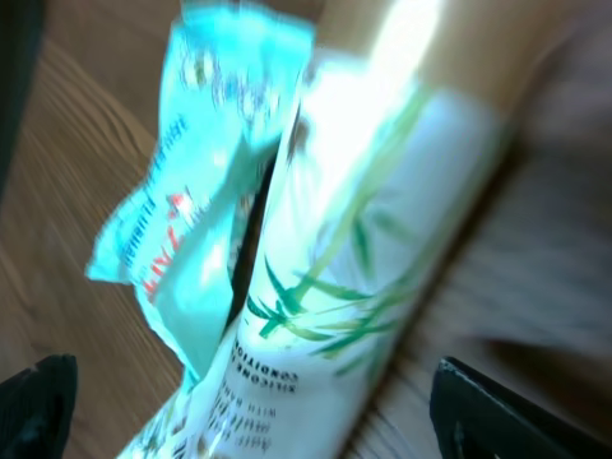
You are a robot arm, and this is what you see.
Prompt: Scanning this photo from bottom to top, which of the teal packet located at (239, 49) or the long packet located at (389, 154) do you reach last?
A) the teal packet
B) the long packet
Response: A

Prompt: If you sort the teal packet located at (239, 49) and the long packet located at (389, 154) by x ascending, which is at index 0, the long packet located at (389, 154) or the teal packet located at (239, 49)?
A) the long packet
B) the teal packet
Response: B

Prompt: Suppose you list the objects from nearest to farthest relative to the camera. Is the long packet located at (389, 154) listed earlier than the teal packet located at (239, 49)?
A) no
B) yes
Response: B

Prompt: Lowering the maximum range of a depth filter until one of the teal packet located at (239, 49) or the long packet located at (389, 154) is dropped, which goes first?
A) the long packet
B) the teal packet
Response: B

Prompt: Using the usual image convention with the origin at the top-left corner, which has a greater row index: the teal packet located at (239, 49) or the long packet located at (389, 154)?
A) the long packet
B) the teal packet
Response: A

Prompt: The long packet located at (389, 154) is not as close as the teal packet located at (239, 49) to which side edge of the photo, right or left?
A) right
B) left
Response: B

